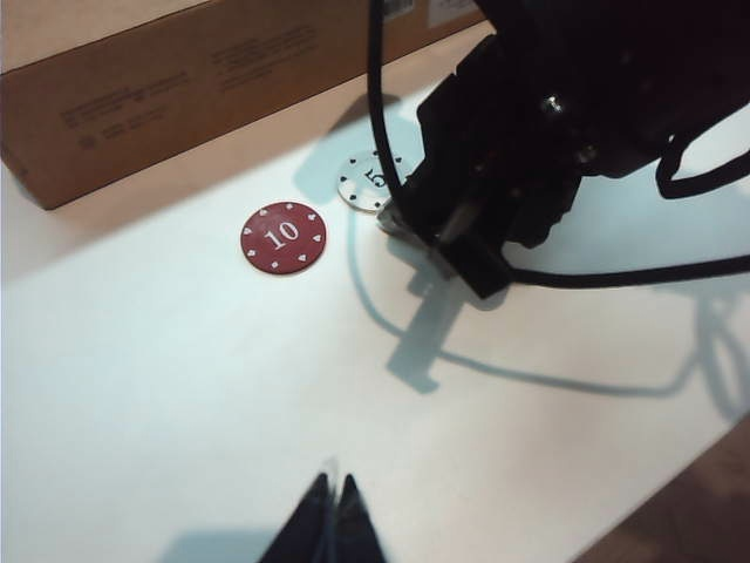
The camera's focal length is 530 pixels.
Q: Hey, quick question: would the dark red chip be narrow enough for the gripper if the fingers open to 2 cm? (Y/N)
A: N
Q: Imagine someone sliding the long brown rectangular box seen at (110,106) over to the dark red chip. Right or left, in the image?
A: Right
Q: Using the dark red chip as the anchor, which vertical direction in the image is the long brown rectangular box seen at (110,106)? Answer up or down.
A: Up
